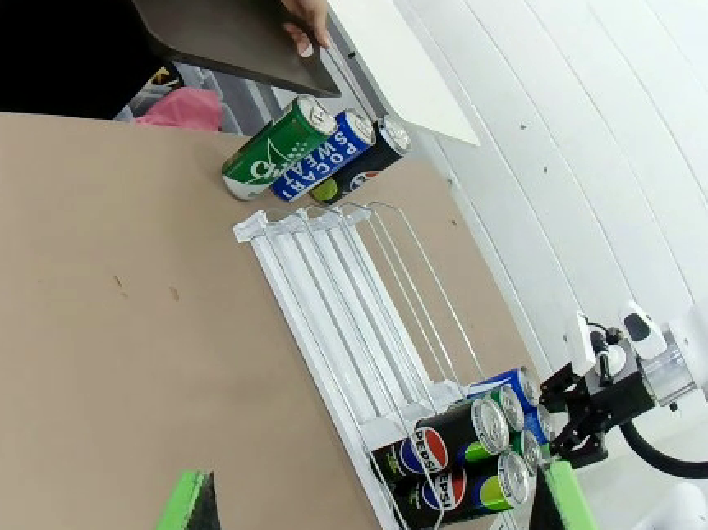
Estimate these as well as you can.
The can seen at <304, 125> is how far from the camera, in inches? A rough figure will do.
about 22 in
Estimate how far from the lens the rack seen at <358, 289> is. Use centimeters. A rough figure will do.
about 73 cm
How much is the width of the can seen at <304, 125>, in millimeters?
about 45 mm
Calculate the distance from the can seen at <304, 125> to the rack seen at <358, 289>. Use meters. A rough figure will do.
about 0.24 m
